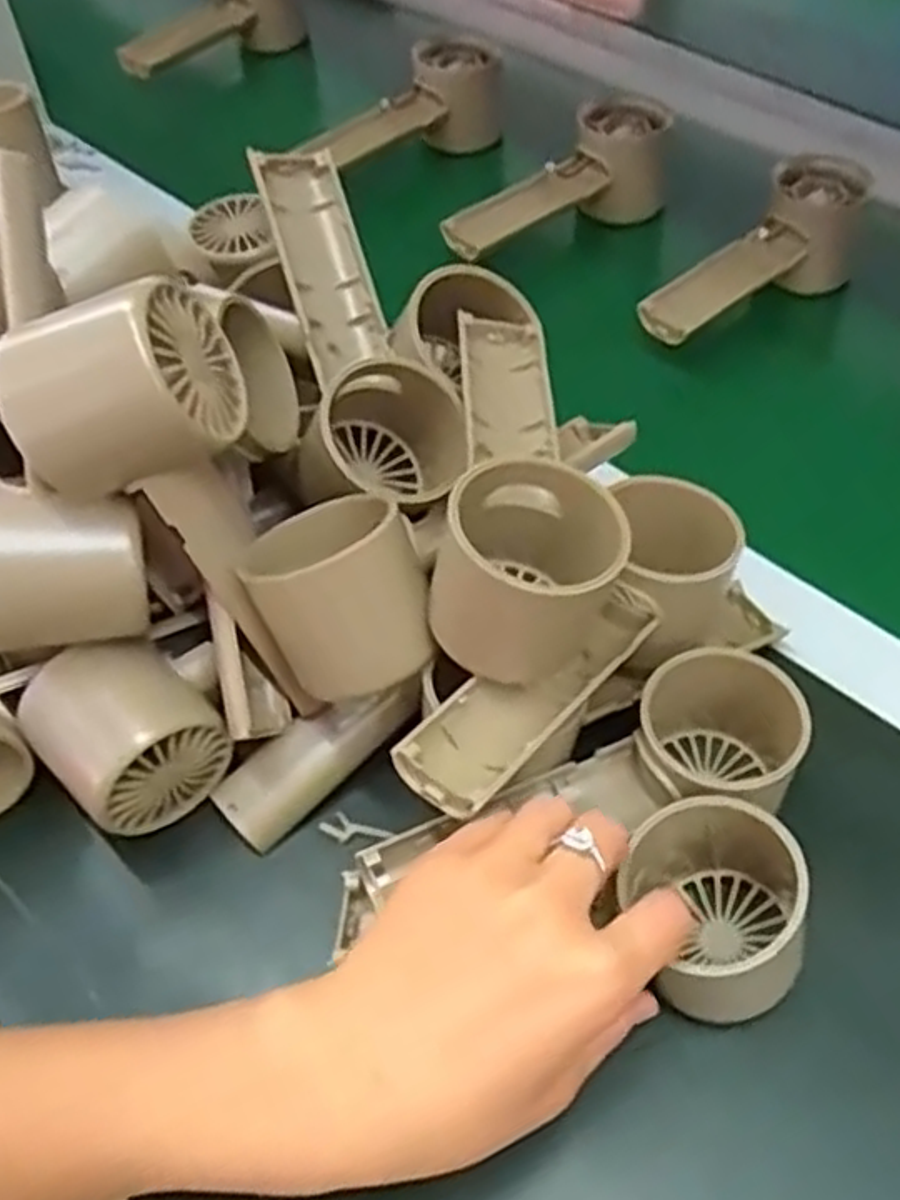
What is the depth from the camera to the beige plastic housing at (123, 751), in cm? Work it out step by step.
Edges: (56, 654), (191, 814)
Actual size across the line of sight ~ 7.7 cm
Apparent size = sqrt((191 - 56)**2 + (814 - 654)**2) = 209 px
Focal length ~ 1030 px
Depth = focal length * actual size / apparent size = 1030 * 7.7 / 209 = 37.9 cm
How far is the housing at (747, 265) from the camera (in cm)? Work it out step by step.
Edges: (672, 348), (857, 166)
Actual size across the line of sight ~ 14.4 cm
Apparent size = sqrt((857 - 672)**2 + (348 - 166)**2) = 260 px
Depth = focal length * actual size / apparent size = 1030 * 14.4 / 260 = 57.0 cm
